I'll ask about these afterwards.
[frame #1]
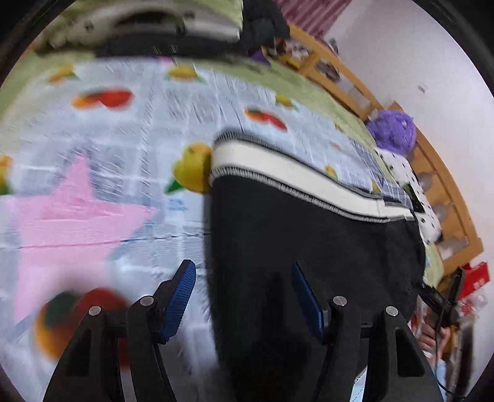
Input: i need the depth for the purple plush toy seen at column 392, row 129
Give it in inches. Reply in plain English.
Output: Roughly 36.2 inches from the viewpoint.
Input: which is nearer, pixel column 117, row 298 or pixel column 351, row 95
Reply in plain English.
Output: Pixel column 117, row 298 is nearer.
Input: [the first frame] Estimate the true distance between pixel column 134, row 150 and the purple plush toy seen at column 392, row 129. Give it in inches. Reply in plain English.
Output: Estimated: 57.8 inches.
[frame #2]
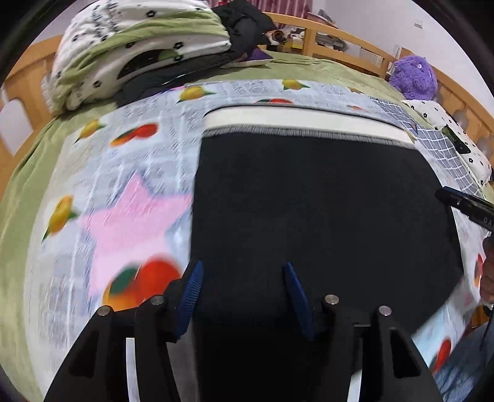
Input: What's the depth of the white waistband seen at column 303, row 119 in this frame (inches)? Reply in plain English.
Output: Approximately 7.4 inches.
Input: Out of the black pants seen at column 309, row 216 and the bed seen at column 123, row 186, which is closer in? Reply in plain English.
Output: The black pants is in front.
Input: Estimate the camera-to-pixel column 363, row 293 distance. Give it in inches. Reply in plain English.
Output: About 4.4 inches.
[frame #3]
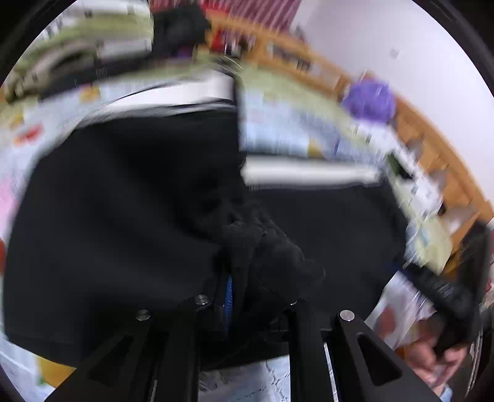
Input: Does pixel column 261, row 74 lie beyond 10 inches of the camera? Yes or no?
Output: Yes
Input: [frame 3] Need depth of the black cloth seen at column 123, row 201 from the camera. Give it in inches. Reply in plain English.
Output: 5.6 inches, roughly.
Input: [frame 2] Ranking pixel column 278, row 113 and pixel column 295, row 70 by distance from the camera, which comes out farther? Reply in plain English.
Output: I think pixel column 295, row 70.
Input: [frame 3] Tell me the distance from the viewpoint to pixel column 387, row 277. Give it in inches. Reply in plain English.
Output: Close to 9.3 inches.
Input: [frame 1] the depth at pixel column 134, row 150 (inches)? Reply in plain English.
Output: Close to 5.8 inches.
